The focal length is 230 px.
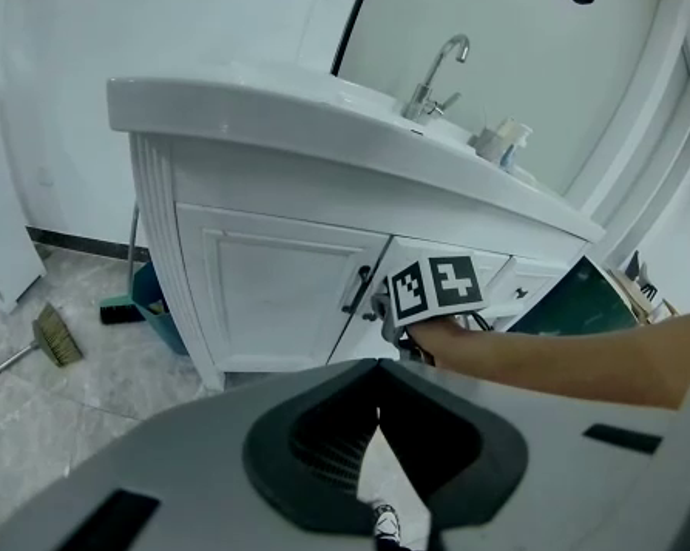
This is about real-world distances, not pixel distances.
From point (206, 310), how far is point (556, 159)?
64.14 inches

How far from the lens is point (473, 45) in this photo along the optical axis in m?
0.513

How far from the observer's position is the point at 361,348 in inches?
23.43

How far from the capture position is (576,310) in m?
0.703

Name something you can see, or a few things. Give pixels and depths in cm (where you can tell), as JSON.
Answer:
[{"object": "broom", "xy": [14, 357]}, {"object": "sink", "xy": [372, 99], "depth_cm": 53.9}, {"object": "blue bin", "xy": [161, 303], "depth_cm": 57.8}]

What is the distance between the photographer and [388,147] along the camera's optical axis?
0.207 metres

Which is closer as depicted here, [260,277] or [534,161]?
[260,277]

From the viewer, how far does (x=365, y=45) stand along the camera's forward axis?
0.532m

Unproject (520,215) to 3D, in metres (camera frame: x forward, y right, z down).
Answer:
(0.326, 0.302, -0.099)

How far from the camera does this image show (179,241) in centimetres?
28.3

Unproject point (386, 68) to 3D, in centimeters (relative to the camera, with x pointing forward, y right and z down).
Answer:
(58.8, 12.2, -68.4)

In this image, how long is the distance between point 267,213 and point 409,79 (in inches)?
29.66

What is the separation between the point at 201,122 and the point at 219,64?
535mm

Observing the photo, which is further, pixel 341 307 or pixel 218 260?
pixel 341 307

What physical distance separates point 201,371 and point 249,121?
0.632 meters

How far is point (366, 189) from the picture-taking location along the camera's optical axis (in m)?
0.266

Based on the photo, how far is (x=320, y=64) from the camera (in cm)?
47.2

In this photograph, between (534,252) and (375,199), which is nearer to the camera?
(375,199)
